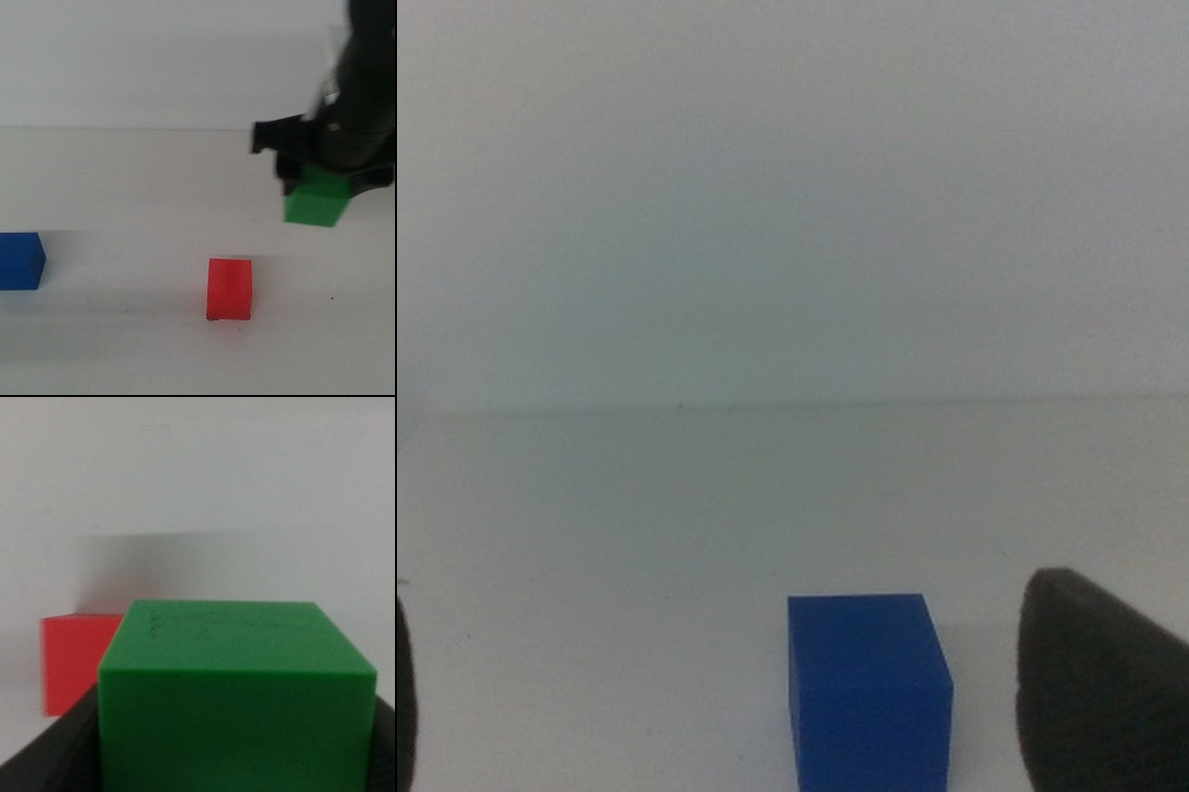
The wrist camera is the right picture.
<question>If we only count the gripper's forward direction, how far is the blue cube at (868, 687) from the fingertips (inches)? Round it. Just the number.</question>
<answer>6</answer>
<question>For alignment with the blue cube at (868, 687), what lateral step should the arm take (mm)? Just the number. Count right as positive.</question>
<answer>55</answer>
